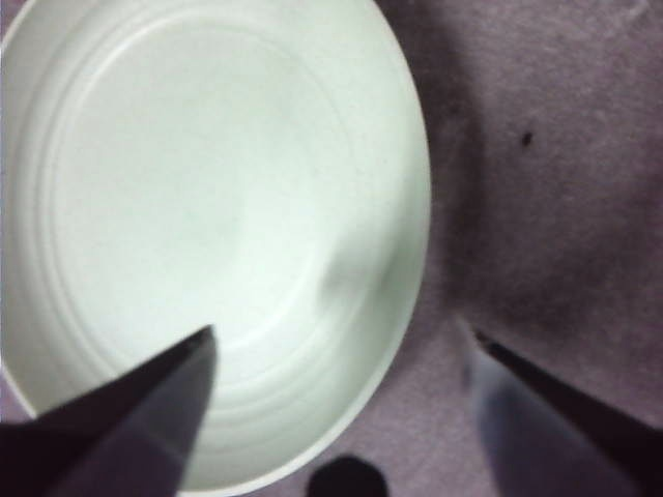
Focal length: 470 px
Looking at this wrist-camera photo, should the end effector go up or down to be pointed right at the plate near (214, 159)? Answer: up
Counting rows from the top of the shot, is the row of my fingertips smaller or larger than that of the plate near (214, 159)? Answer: Larger.
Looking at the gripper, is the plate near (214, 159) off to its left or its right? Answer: left
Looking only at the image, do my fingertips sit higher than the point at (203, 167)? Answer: No.
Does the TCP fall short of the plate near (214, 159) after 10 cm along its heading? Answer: No.
